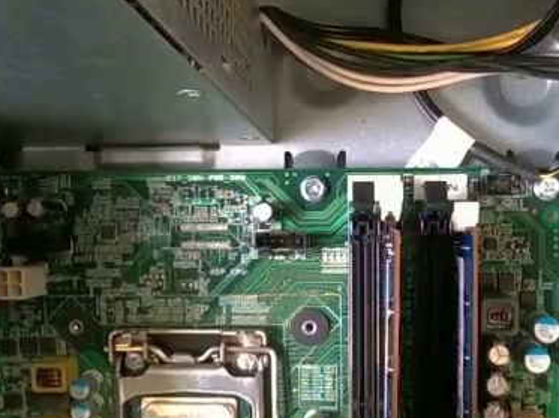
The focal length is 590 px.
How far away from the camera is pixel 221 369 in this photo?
18.4 cm

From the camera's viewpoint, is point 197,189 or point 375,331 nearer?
point 375,331

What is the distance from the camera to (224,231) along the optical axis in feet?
0.62

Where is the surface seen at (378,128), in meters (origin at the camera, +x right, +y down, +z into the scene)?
(0.032, -0.026, 0.192)

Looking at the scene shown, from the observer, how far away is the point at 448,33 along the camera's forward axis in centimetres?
19.0

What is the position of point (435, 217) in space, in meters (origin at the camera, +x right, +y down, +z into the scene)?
(0.043, 0.002, 0.162)

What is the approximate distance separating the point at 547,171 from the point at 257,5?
9.8cm

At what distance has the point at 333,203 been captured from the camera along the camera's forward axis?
185 millimetres

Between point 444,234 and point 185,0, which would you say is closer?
point 185,0

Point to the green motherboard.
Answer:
(239, 259)

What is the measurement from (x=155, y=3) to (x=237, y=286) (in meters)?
0.12

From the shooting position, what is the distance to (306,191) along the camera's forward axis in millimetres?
184

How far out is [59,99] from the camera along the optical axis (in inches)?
5.18

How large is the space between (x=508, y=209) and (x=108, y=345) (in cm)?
13.3

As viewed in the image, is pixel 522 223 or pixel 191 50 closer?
pixel 191 50

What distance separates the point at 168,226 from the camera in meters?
0.19

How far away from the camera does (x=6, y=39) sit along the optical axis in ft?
0.30
